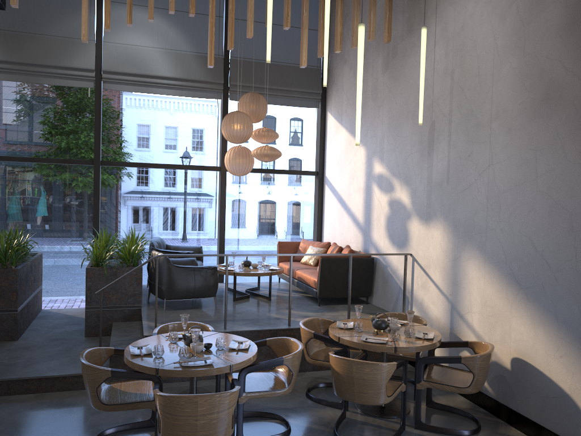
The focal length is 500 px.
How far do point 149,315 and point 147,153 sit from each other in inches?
778

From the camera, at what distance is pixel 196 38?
8545 millimetres

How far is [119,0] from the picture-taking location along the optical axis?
8.16 meters

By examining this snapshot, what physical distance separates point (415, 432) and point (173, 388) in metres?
2.49

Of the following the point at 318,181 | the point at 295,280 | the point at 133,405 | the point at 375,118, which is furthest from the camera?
the point at 318,181

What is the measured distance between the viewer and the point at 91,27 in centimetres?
804

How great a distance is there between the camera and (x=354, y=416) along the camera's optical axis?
187 inches

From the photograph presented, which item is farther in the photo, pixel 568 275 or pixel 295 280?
pixel 295 280

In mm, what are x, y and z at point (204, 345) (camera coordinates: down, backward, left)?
(1061, -4192, 716)

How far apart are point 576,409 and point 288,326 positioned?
3017 mm

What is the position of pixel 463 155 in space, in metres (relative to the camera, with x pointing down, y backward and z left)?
(-0.67, -5.41, -1.87)

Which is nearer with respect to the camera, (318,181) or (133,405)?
(133,405)

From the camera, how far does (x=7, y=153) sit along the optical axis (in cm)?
2282

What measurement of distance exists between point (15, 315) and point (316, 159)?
553cm

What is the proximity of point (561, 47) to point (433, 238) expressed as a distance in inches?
97.4

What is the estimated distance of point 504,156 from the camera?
4831 mm

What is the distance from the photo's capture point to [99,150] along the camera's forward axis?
814 centimetres

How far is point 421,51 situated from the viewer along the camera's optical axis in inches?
207

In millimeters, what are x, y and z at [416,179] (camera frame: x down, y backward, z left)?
(-479, -6299, -1580)

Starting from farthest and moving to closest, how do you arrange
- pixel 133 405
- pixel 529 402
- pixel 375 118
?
pixel 375 118
pixel 529 402
pixel 133 405

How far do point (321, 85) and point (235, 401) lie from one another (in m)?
6.97

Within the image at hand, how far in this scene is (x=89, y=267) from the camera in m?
6.53

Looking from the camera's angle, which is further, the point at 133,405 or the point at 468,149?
the point at 468,149
